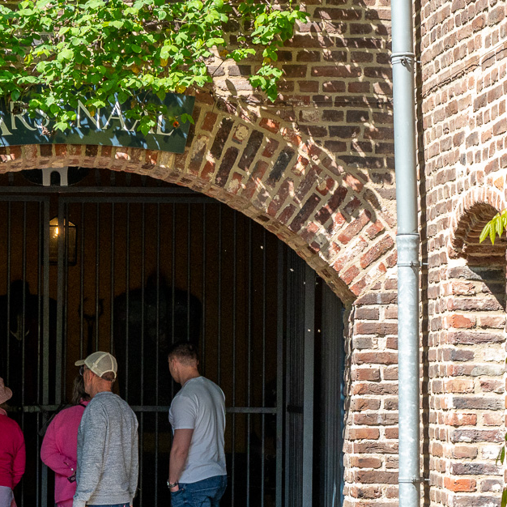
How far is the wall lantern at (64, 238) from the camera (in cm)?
891.4
